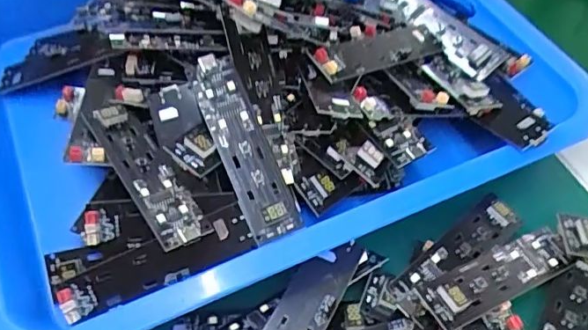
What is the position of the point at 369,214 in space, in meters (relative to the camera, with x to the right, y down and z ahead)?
(0.035, 0.023, 0.252)

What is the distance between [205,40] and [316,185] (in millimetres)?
97

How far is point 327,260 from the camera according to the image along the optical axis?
0.823 feet

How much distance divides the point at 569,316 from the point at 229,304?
6.20 inches

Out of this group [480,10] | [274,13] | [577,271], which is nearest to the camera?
[577,271]

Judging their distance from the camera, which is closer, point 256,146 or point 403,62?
point 256,146

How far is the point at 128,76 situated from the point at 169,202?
79 millimetres

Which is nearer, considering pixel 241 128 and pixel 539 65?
pixel 241 128

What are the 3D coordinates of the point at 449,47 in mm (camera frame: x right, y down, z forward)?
(94, -71, 329)

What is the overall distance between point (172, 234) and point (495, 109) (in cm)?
18.2

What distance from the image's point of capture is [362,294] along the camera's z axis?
0.249 meters

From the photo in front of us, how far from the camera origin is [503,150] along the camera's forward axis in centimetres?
27.6

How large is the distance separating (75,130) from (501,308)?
223 mm

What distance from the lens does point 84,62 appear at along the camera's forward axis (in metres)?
0.330

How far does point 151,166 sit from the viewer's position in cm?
25.6

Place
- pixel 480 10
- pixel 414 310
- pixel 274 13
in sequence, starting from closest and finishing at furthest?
pixel 414 310 → pixel 274 13 → pixel 480 10

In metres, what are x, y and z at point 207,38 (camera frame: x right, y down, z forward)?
(-0.046, -0.067, 0.286)

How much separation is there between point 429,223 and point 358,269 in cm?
4.3

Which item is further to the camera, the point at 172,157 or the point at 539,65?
the point at 539,65

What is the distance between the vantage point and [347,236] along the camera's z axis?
0.245 meters

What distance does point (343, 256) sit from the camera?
253 mm

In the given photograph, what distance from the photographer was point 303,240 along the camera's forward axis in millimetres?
241

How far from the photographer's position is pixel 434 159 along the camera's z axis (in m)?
0.273
